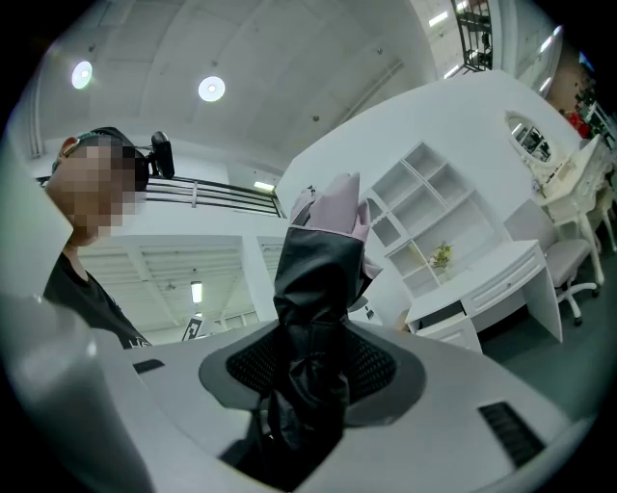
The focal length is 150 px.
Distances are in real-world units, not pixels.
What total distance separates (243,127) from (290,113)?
148.4 centimetres

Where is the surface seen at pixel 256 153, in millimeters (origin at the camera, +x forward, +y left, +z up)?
(4003, 1644, 2987)

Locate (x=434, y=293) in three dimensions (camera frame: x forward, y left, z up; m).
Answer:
(1.159, -1.262, -0.461)

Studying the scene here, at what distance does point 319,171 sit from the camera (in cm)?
243.8

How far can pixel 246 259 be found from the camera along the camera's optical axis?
2055 millimetres

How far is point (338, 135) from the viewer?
2.125 meters

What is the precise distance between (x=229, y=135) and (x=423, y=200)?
4.827m

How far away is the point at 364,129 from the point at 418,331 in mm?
2664

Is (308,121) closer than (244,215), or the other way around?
(244,215)

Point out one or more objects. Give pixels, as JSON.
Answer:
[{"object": "umbrella", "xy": [317, 288]}]

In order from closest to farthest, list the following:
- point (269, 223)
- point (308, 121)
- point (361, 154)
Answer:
point (361, 154) < point (269, 223) < point (308, 121)

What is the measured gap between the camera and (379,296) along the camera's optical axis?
186.5cm

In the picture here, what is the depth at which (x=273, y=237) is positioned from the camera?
2.565m

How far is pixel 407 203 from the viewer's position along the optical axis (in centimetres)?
144.1

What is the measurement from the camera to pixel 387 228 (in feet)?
5.286

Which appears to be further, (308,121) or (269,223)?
(308,121)

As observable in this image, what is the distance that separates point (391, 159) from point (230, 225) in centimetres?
250.7

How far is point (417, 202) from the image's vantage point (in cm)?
148.1
